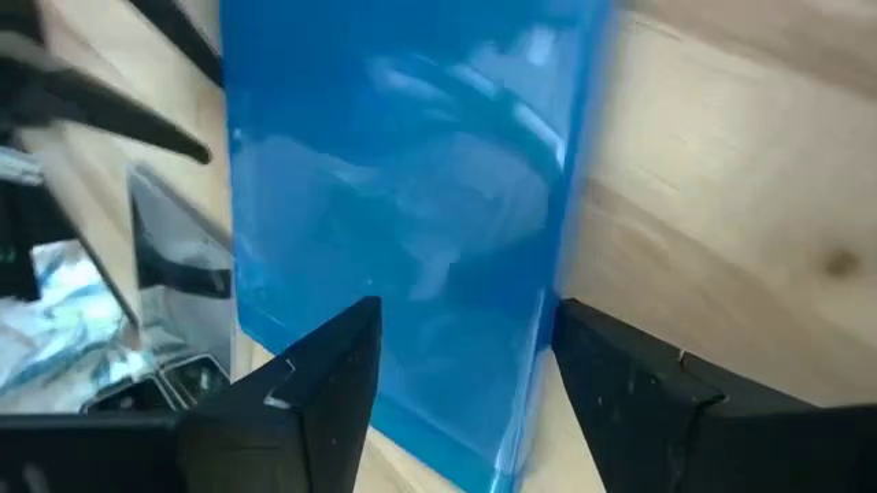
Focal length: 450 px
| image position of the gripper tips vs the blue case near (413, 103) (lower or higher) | Lower. |
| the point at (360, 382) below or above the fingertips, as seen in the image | Below. |
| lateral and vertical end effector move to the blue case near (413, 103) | Left by 1.7 cm; up by 5.0 cm. |
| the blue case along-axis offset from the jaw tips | 3.5 cm. |
